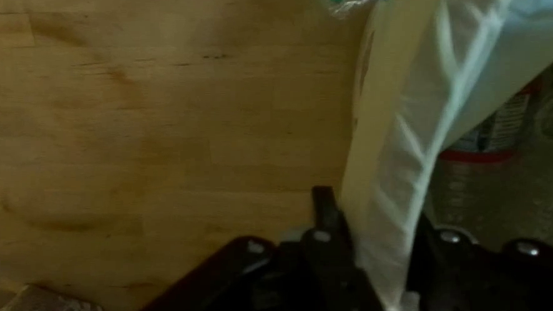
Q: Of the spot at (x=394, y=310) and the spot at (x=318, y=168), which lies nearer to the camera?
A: spot at (x=394, y=310)
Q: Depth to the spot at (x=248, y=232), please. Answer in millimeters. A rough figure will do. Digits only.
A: 383
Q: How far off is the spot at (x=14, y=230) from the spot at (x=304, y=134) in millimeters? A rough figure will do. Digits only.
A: 271
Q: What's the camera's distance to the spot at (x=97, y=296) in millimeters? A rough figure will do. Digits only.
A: 426
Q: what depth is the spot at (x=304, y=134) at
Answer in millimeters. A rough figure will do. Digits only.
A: 343
